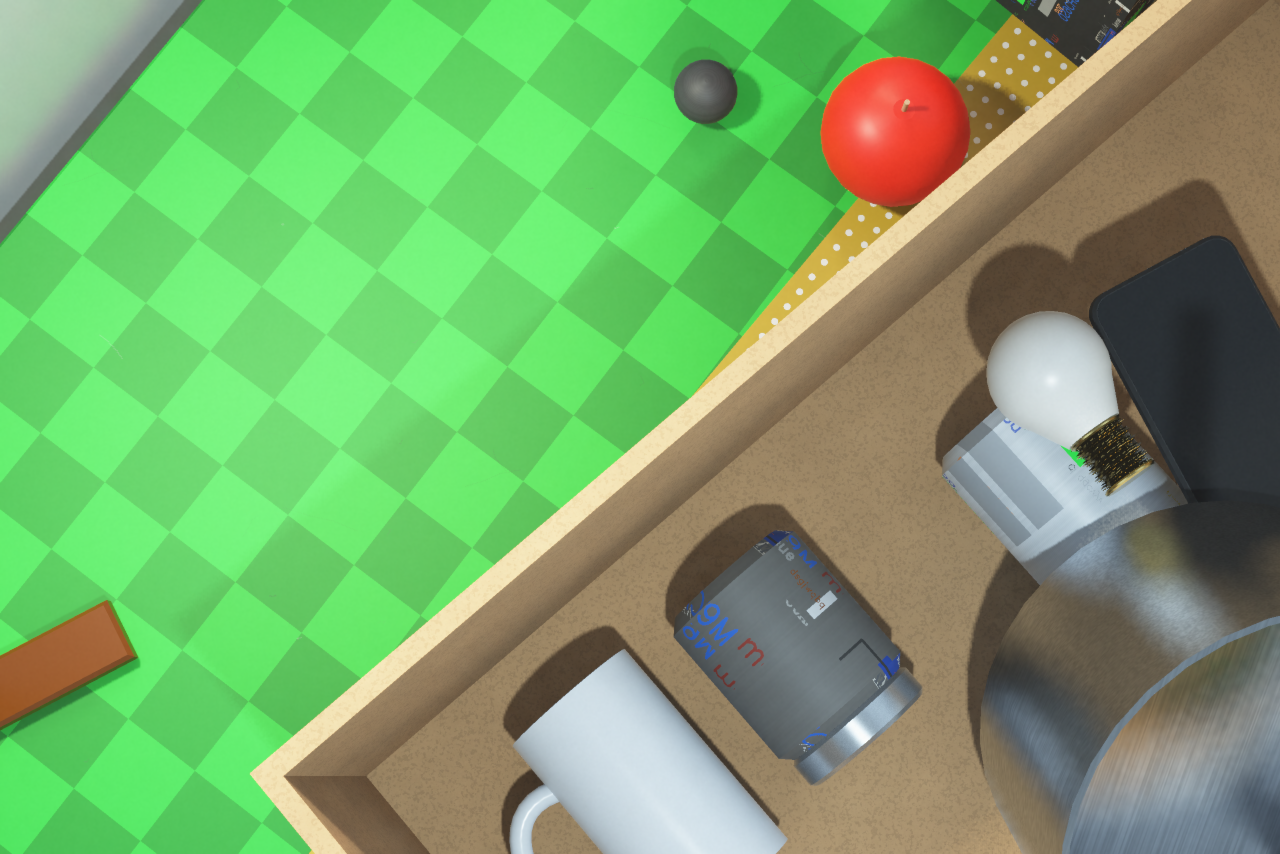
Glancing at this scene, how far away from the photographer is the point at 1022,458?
866mm

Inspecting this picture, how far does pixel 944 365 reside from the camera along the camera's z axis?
3.109 ft

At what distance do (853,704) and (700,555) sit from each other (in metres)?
0.12

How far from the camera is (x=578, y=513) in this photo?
71.6 centimetres

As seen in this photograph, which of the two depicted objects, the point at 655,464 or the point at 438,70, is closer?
the point at 655,464

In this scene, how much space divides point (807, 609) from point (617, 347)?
173 mm

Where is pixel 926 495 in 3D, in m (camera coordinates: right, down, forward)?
(0.136, 0.033, 0.937)

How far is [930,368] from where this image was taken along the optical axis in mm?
947

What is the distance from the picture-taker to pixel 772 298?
0.96 meters

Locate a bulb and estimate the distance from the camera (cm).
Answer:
[1065, 393], 82.0 cm

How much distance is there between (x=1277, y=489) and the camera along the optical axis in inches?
33.76

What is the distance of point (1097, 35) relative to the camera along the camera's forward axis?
3.065 feet

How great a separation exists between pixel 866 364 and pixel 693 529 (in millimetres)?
116

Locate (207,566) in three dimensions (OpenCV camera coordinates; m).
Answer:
(-0.205, 0.066, 0.934)

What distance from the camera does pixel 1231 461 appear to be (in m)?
0.86

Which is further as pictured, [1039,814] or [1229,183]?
[1229,183]

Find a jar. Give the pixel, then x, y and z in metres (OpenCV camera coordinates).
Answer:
(797,656), at (0.068, 0.099, 0.851)

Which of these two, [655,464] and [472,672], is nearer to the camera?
[655,464]

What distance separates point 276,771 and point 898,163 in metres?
0.41
